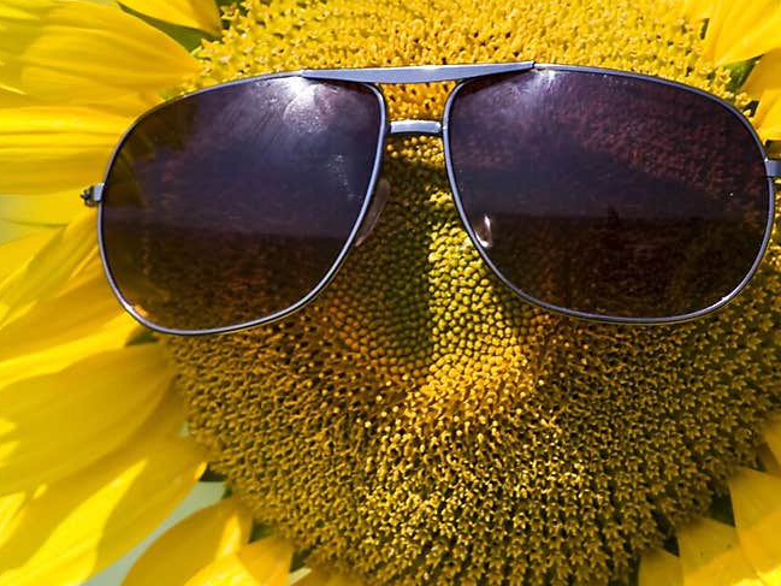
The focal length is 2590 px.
### distance the spot at (158, 23) and the yellow petal located at (10, 48)
0.034 meters

### For the log: distance between the dark tinted lens located at (608, 189) and the spot at (655, 314)?
0.024 meters

### Find the depth of the yellow petal located at (10, 48).
0.494 meters

